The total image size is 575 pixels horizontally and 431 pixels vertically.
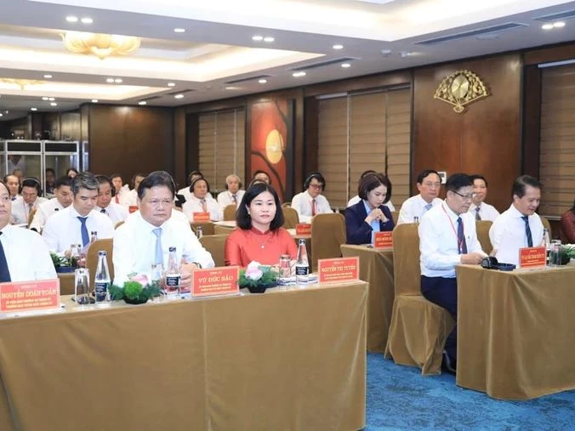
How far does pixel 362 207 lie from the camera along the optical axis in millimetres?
5578

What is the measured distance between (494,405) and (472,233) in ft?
4.04

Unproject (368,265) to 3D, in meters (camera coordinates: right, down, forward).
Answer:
(0.61, 0.38, 5.18)

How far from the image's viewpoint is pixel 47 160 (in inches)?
578

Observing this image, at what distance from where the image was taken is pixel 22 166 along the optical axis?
1424cm

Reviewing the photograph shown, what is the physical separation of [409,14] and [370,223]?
2.55 meters

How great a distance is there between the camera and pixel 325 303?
325 cm

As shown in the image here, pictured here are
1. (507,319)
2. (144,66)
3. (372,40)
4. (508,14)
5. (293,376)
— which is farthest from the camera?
(144,66)

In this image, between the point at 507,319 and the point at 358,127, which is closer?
the point at 507,319

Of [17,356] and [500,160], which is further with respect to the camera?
[500,160]

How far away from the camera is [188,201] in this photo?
8.81 metres

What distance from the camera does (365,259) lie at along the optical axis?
5223 mm

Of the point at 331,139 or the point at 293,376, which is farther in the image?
the point at 331,139

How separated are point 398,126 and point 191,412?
711 centimetres

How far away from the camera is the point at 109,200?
21.8 feet

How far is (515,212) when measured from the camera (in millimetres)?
4719

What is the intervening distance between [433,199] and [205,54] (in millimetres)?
4502

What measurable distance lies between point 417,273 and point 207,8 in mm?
2956

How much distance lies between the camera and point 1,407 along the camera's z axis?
2.53m

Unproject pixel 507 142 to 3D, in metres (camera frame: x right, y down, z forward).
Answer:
(2.45, -0.81, 7.65)

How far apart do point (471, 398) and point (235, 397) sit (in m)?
1.68

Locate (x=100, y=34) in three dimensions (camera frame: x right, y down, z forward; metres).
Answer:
(-1.97, -1.91, 7.18)

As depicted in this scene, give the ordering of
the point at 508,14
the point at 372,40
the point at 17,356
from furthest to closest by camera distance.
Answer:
the point at 372,40
the point at 508,14
the point at 17,356
